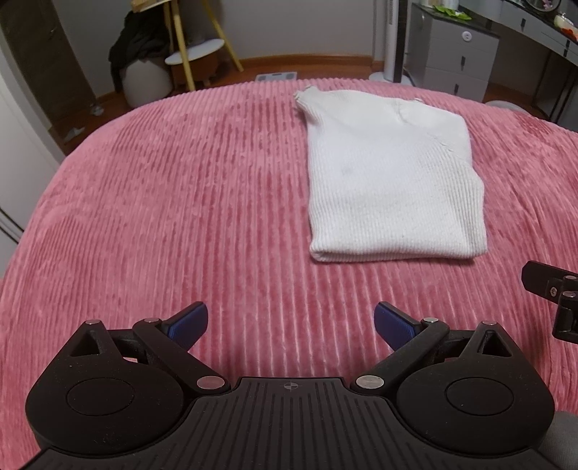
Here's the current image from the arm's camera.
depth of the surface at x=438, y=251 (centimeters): 24.5
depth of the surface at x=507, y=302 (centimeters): 22.4
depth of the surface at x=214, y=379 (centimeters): 6.4
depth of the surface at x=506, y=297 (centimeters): 22.7
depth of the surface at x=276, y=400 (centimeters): 5.6
